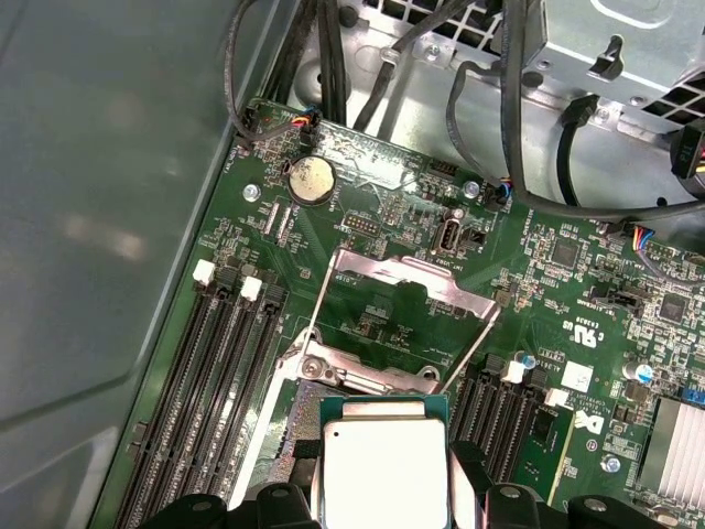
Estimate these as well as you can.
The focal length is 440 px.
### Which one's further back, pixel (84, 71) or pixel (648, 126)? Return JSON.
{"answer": "pixel (648, 126)"}

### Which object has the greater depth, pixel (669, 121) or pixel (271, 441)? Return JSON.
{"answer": "pixel (669, 121)"}

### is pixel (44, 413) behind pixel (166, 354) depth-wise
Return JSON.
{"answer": false}

